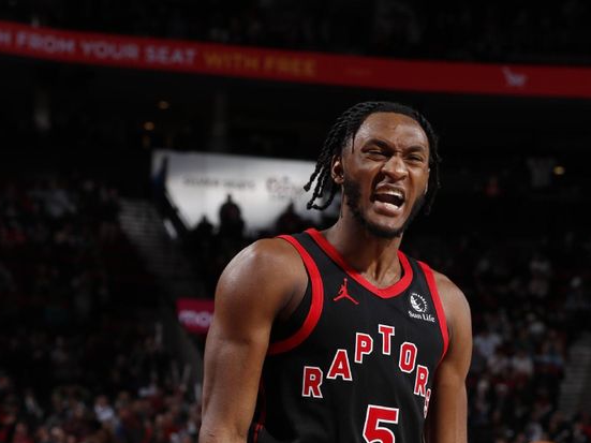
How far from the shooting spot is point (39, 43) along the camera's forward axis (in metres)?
25.1

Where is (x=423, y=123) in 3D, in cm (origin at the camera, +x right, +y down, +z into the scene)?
(34, -26, 369)

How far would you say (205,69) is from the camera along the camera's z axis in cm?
2610

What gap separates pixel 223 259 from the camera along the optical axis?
24.1 m

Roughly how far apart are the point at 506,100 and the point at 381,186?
24291 millimetres

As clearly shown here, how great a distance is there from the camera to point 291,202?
88.8 ft

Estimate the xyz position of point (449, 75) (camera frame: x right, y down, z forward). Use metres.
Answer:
(2.97, -2.81, 26.30)

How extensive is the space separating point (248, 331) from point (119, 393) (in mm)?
16453

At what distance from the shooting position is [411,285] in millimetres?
3660

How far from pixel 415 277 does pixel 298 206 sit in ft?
78.4

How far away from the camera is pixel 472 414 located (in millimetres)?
18978

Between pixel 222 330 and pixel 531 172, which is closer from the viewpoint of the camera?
pixel 222 330

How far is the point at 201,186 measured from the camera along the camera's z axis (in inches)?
1084

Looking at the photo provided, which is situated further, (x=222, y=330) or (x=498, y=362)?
(x=498, y=362)

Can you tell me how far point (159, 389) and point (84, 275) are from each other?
3467 mm

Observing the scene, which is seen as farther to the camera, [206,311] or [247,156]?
[247,156]

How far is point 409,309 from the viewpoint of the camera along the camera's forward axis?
359 cm

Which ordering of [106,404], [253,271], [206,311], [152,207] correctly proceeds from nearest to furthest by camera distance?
[253,271]
[106,404]
[206,311]
[152,207]

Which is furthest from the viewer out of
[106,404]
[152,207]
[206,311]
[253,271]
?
[152,207]

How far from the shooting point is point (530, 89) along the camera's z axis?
26.0 meters

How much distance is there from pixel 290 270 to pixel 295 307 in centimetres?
9

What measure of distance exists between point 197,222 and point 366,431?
23.2m

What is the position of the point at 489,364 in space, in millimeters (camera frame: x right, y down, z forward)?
(2962, 2177, 20755)
